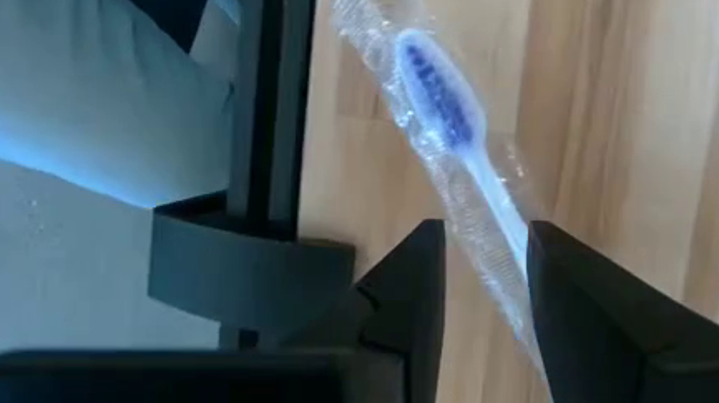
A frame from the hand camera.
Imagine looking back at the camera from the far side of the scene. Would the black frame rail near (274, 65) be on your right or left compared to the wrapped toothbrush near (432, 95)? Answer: Right
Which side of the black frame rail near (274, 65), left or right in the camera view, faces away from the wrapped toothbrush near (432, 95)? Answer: Left
